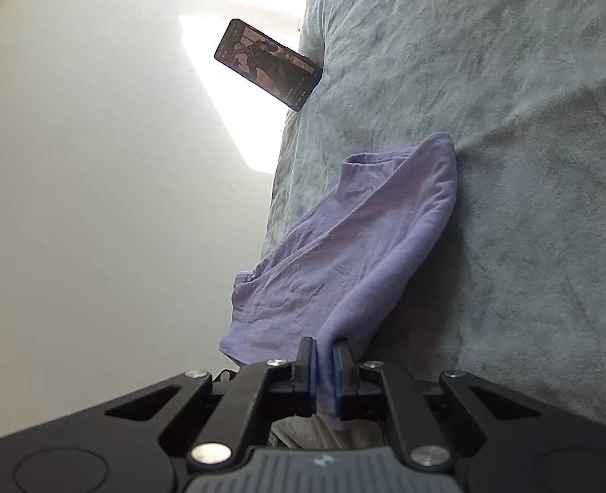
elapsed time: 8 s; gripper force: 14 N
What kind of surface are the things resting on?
They are on a soft, grey-green fabric cover, like one on a bed.

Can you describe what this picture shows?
A black two-jawed gripper holds the edge of a lilac piece of clothing on a grey-green cloth, with a phone lying further off beside a pale wall.

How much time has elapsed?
8 seconds

Depth of the lilac shirt at pixel (358, 244) from the viewer? Use millimetres. Just the number.
262

